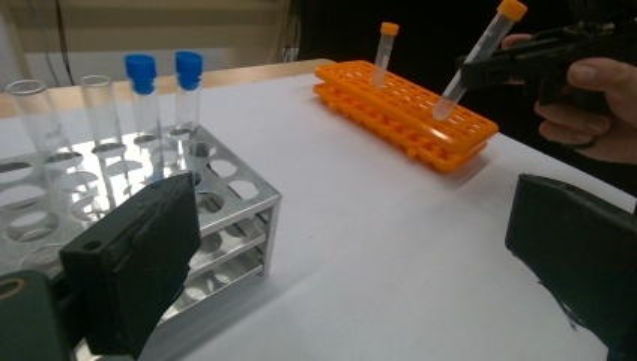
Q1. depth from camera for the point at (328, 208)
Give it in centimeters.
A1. about 30.8 cm

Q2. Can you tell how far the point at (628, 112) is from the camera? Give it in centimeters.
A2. about 26.7 cm

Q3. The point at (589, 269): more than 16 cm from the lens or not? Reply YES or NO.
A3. NO

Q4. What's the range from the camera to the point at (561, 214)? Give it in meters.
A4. about 0.077 m

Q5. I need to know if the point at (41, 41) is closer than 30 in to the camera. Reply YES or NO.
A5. NO

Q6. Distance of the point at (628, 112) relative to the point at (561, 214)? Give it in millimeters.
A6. about 282 mm

